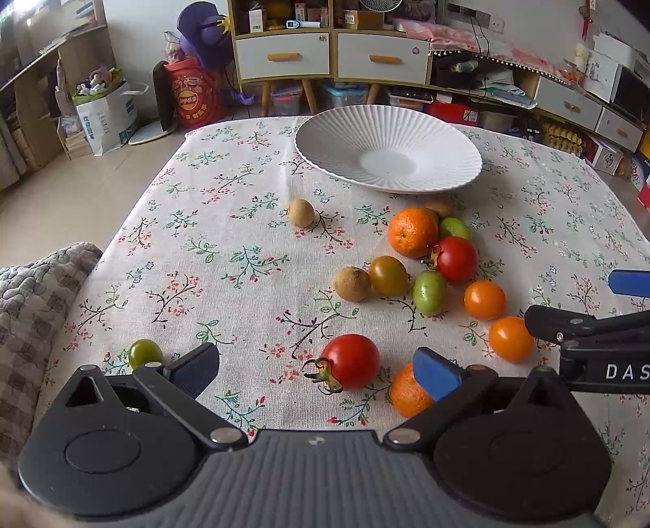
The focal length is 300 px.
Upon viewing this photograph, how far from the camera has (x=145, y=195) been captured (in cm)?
33.0

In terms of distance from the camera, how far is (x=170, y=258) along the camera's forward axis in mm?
258

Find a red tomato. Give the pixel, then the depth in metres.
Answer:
[352, 360], 0.167 metres

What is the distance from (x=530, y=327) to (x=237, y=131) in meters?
0.446

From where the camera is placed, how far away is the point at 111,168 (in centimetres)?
107.3

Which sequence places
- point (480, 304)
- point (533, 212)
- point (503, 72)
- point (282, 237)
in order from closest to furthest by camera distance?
point (480, 304)
point (282, 237)
point (533, 212)
point (503, 72)

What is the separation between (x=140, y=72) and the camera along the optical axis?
1123mm

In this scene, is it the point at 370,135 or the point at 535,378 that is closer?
the point at 535,378

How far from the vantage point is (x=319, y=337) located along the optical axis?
0.209 meters

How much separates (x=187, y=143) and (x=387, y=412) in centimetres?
44.6

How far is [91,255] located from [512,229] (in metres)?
0.465

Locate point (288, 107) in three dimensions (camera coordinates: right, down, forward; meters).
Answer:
(-0.119, -0.737, 1.157)

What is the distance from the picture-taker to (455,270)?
21.5cm

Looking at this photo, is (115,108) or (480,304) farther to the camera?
(115,108)

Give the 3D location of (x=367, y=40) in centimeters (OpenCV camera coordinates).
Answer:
(19.3, -88.9, 86.1)

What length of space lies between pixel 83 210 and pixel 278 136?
0.995m

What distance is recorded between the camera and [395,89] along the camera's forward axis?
105.6 centimetres

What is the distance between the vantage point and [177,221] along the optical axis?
29.3cm

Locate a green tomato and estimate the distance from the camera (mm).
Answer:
(145,352), 180 mm

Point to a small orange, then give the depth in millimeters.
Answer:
[406, 392], 158 millimeters
